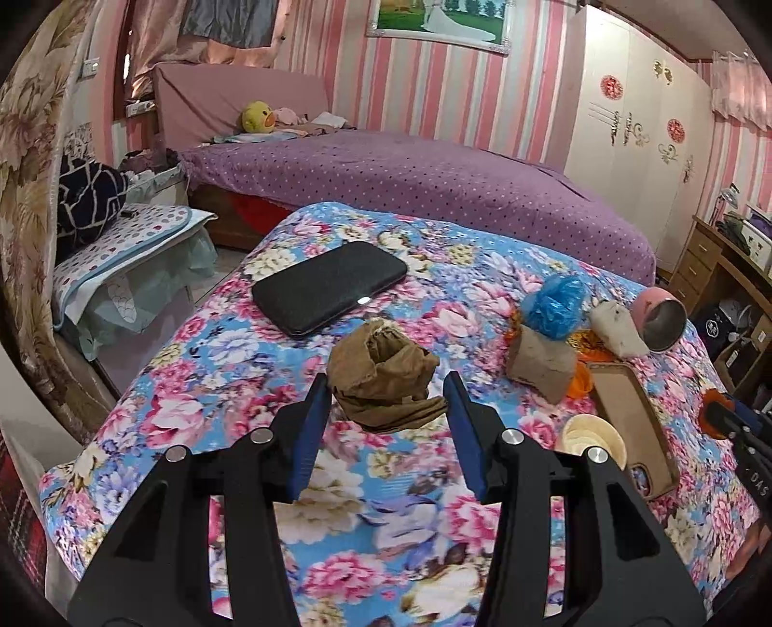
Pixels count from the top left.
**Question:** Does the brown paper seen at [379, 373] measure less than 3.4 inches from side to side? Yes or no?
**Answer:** Yes.

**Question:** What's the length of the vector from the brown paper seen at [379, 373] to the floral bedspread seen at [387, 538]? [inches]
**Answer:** 3.7 inches.

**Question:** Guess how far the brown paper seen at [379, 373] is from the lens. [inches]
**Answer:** 4.2 inches.

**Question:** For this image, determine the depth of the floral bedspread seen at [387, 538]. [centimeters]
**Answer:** 11.9 centimeters.

